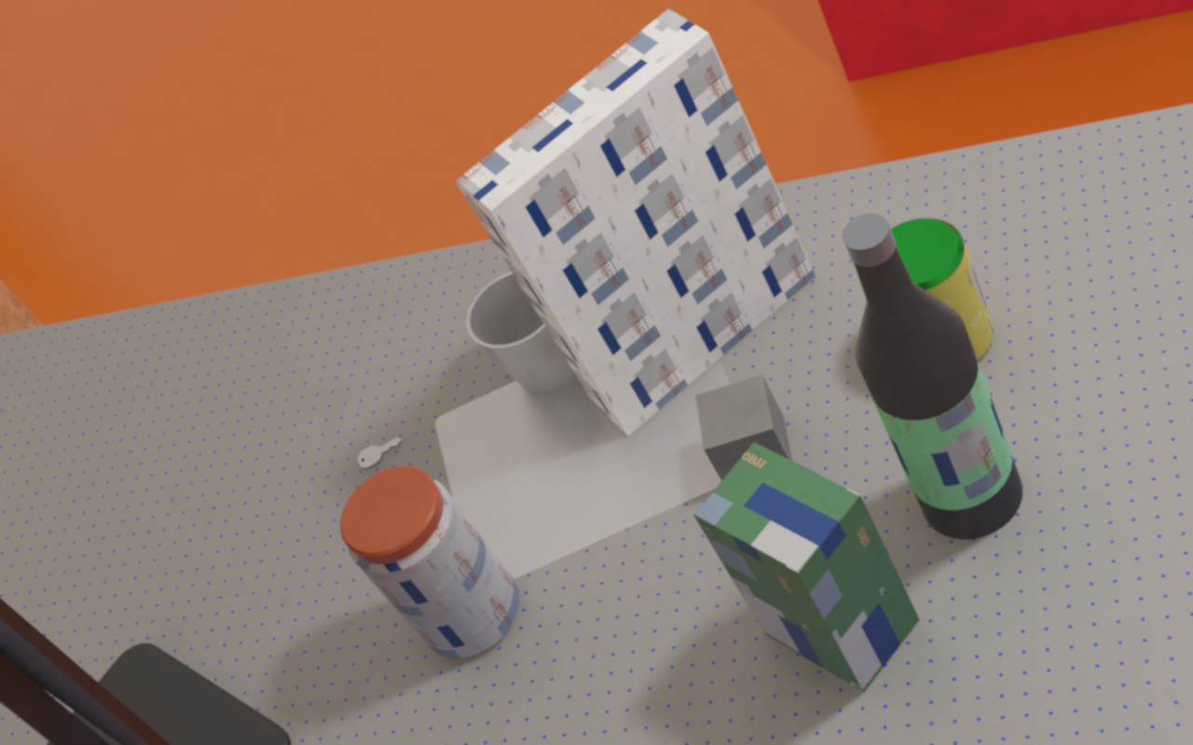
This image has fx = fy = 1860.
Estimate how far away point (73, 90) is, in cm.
390.6
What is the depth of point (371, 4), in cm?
369.0
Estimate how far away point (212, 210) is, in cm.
346.7
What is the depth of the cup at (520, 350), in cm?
160.1
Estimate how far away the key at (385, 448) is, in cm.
162.8
